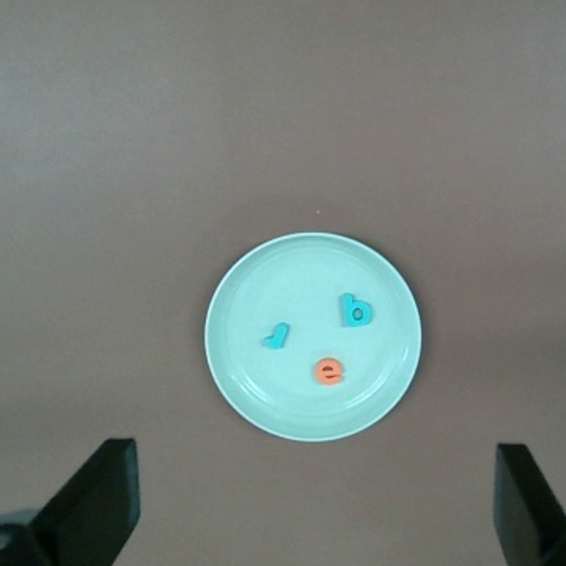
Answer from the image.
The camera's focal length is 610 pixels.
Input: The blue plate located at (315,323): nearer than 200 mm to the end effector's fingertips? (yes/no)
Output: No
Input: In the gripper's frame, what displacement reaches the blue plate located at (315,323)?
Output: Left: 30 mm; down: 72 mm; forward: 411 mm
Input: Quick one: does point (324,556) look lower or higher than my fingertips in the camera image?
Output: Lower
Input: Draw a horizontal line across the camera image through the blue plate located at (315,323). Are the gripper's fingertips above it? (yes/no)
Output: No
